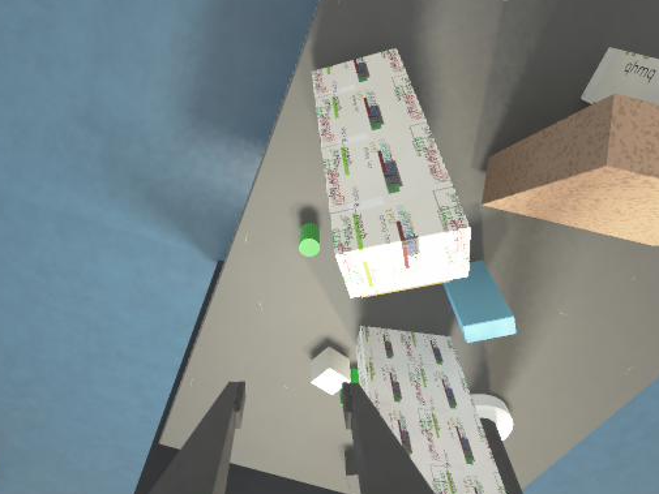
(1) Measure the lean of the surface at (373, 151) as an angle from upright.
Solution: 20 deg
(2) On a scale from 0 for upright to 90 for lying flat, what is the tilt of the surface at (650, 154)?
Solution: 52 deg
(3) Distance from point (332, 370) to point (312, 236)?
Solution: 18 cm
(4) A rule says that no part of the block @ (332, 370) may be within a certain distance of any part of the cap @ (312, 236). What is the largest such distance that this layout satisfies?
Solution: 16 cm
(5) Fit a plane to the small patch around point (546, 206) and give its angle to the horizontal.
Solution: 52 deg
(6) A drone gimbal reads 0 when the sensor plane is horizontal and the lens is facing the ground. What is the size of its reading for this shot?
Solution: 33 deg
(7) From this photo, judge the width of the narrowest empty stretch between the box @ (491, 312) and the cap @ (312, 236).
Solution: 14 cm
